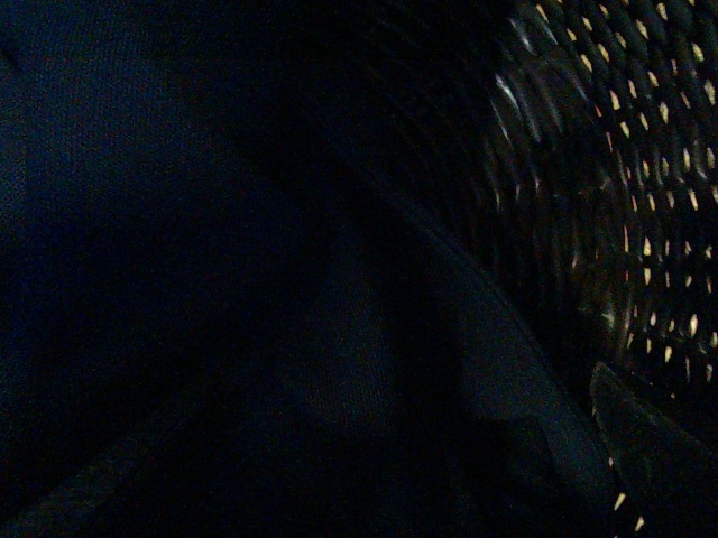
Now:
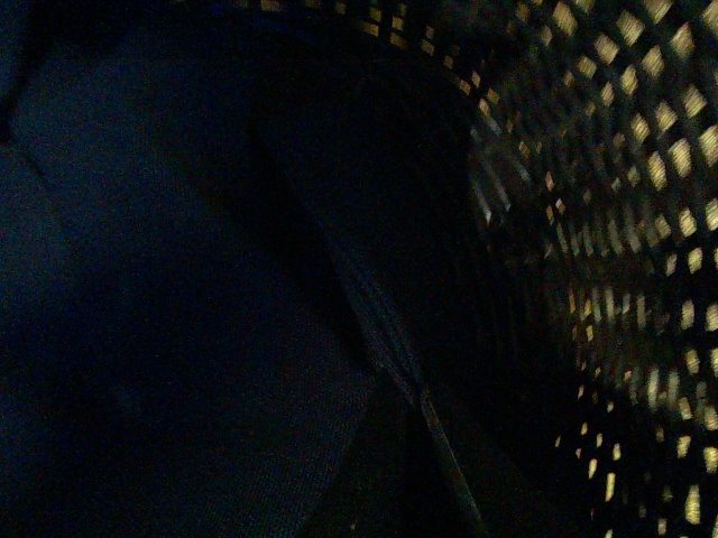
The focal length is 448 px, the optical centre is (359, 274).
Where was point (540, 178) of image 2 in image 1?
[602, 98]
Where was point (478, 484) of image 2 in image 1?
on the gripper
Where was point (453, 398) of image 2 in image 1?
on the gripper
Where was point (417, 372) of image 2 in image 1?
on the gripper
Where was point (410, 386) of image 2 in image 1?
on the gripper
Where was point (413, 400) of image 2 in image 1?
on the gripper
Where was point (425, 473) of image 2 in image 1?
on the gripper
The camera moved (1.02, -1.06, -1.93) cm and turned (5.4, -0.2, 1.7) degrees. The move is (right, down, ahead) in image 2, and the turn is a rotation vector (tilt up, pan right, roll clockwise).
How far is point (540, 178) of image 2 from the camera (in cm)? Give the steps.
Match in image 1: (602, 98)
Lens distortion: small
With the camera's turn undone = (602, 98) rotated by (-5.4, 0.2, -1.7) degrees = (592, 138)
Disparity in x = 592 - 540 = 52 px
Pixels from centre = 592 - 359 = 233 px
Depth = (focal length * move right - pixels from centre * move ahead) / disparity = (448 * 1.02 - 233 * (-1.93)) / 52 = (456.96 - (-449.69)) / 52 = 906.65 / 52 = 17.4 cm
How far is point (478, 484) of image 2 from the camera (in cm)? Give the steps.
Match in image 1: it moves with the camera, so can't triangulate
Depth ~ 6.5 cm
